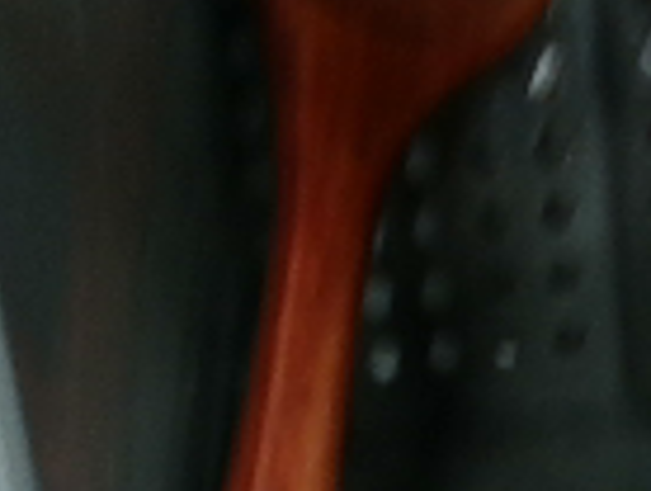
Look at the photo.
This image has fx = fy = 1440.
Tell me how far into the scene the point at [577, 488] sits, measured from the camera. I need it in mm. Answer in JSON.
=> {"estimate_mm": 154}
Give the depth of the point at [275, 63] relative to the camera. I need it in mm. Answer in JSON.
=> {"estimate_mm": 133}
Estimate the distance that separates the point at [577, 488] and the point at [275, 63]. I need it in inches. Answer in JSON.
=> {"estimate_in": 2.2}
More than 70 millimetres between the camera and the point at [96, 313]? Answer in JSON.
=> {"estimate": true}
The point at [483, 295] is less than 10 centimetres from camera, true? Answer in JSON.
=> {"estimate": false}
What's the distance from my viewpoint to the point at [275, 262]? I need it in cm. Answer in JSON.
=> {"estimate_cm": 12.1}
